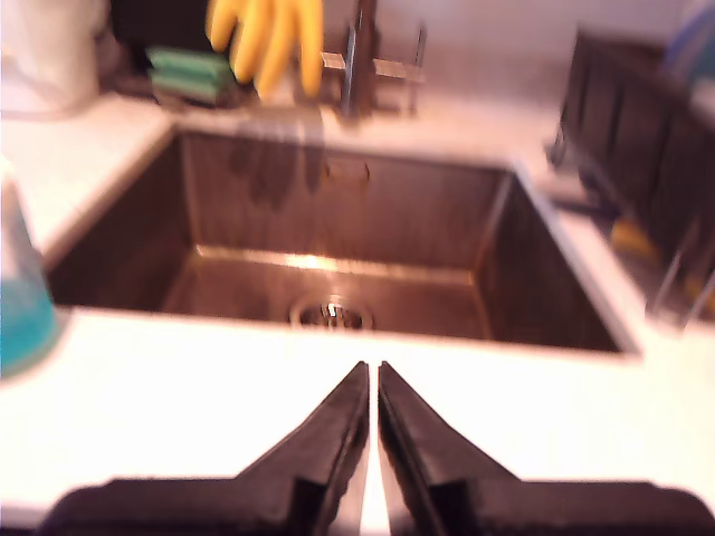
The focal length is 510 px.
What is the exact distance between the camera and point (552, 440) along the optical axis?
0.298 meters

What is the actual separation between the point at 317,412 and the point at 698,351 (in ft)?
1.266

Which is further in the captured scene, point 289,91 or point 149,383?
point 289,91

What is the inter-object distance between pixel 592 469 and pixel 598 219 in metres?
0.333

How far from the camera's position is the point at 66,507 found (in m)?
0.054

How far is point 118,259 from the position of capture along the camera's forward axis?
0.530 metres

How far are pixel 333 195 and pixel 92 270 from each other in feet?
1.037

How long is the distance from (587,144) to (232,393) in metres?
0.441

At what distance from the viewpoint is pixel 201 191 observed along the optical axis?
69.4cm

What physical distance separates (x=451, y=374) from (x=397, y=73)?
524mm

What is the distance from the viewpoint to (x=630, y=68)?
0.433 m

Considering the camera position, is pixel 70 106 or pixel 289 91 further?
pixel 289 91

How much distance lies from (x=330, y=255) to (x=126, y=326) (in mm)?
425

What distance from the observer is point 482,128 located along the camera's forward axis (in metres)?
0.740

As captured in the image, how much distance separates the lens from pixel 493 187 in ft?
2.181

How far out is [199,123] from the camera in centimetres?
64.2

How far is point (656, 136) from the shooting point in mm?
392

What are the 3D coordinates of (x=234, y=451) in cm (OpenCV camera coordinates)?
(-6.8, 9.6, 26.7)

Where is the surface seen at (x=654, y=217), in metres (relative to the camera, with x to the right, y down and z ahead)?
(0.221, -0.039, 0.389)

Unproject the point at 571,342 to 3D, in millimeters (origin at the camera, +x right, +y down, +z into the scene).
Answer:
(184, 66, 454)

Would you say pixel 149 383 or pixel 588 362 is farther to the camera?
pixel 588 362

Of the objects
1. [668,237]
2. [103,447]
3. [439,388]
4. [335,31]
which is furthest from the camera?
[335,31]

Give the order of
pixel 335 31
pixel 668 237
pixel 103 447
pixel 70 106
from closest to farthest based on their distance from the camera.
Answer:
1. pixel 103 447
2. pixel 668 237
3. pixel 70 106
4. pixel 335 31
